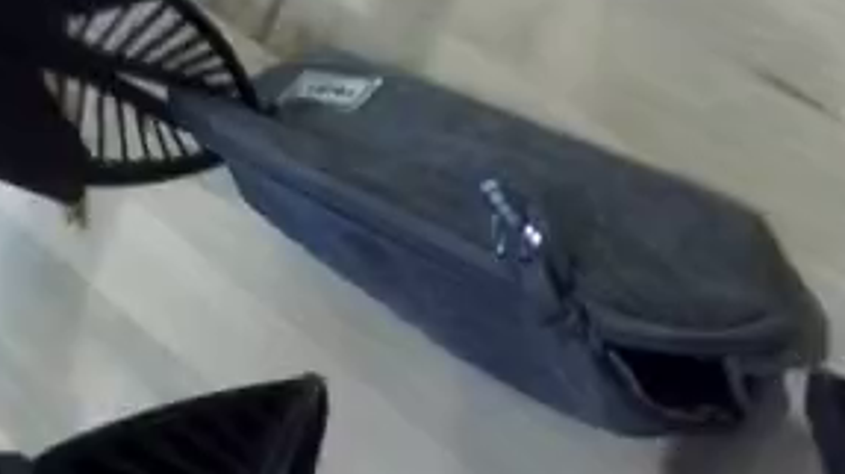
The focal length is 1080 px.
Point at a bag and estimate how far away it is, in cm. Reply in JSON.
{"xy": [575, 266], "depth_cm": 30.7}
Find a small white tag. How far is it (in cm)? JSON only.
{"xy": [319, 86], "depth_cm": 38.6}
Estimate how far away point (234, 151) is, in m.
0.349
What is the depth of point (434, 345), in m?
0.424
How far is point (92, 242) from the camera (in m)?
0.495
